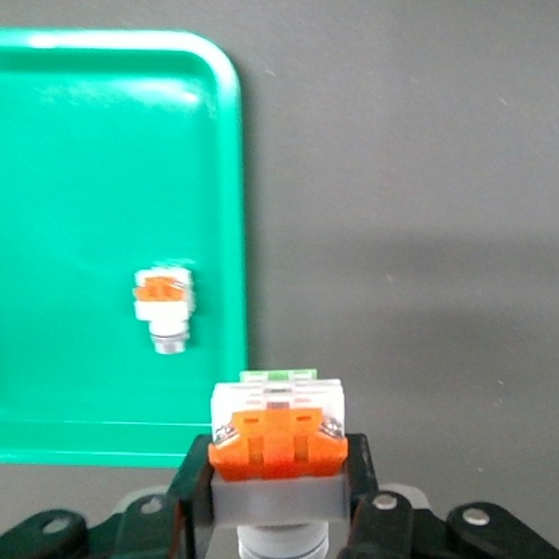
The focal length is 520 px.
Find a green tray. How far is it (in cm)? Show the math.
Location: (59, 162)
Edges: (64, 31), (64, 463)
Span in pixels = 463 − 31 = 432 px
Real span ≈ 33.2 cm
Depth = focal length × real span ÷ span in pixels = 520 × 33.2 ÷ 432 = 40.0 cm
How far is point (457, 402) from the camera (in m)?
0.441
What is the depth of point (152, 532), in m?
0.106
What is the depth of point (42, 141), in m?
0.383
